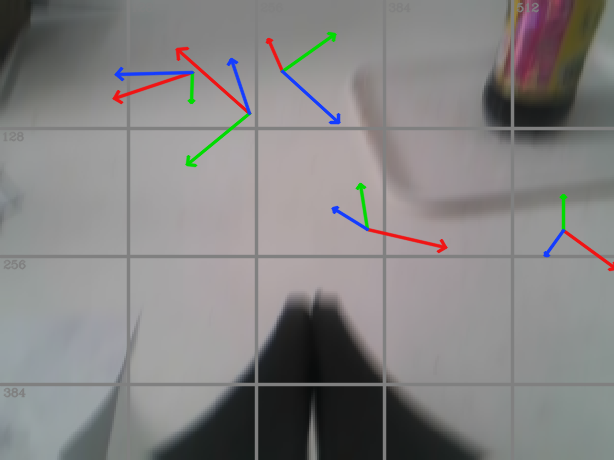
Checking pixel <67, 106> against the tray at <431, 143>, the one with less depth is the tray at <431, 143>.
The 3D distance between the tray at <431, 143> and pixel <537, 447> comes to 227 mm.
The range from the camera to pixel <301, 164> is 370 mm.
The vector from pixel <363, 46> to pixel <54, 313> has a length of 388 mm.
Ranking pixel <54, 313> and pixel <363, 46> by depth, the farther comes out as pixel <363, 46>.
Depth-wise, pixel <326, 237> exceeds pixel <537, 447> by 99 mm.
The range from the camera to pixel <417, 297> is 274 mm.
